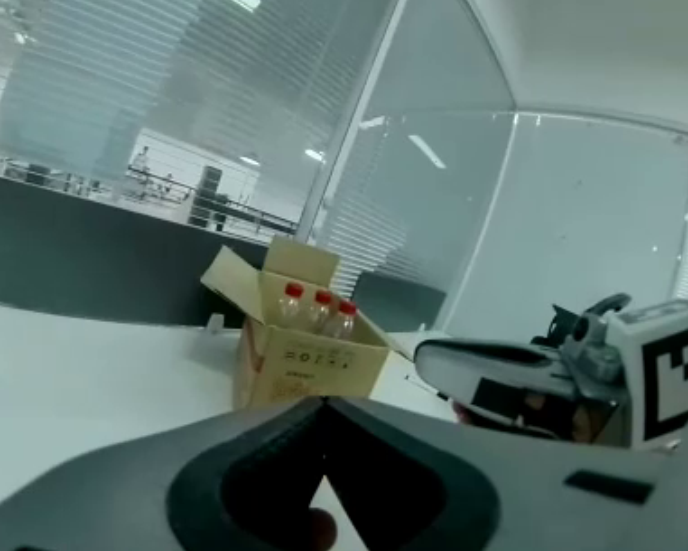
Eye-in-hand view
Which is the closer of the two, pixel (260, 246) or the box at (295, 347)? Tell me briefly.
The box at (295, 347) is closer to the camera.

Which is farther from the spot the photo was taken from, pixel (186, 248) or pixel (344, 270)? Tell me briefly.
Pixel (344, 270) is farther.

Which one is more in the foreground, pixel (484, 136) or pixel (378, 156)? Tell me briefly.
Pixel (378, 156) is the nearer one.

Nearer to camera: pixel (475, 242), or pixel (398, 134)? Tell me briefly.
Pixel (398, 134) is nearer the lens.

